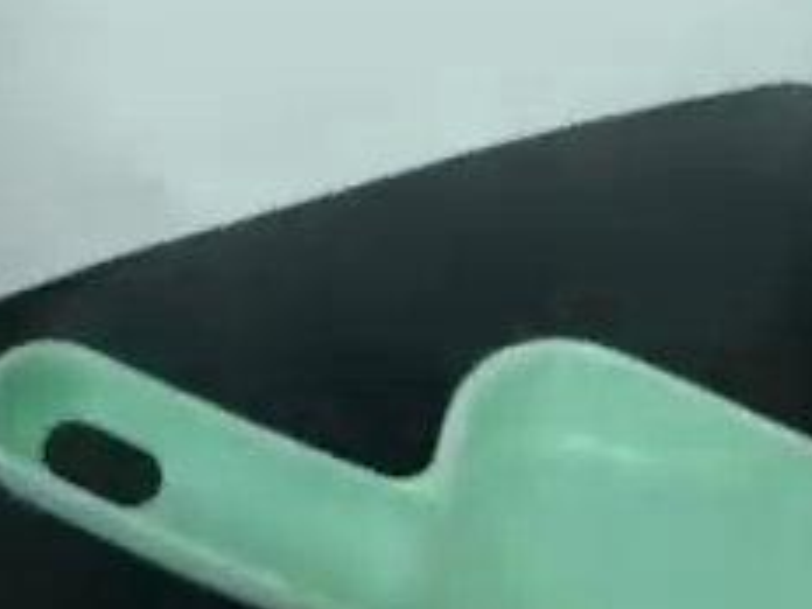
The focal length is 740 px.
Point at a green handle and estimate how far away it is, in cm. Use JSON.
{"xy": [288, 530], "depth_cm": 11.7}
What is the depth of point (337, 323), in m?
0.40
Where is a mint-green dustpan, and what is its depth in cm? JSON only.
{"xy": [617, 565], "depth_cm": 14.7}
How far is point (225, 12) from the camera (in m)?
0.45
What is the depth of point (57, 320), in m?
0.45
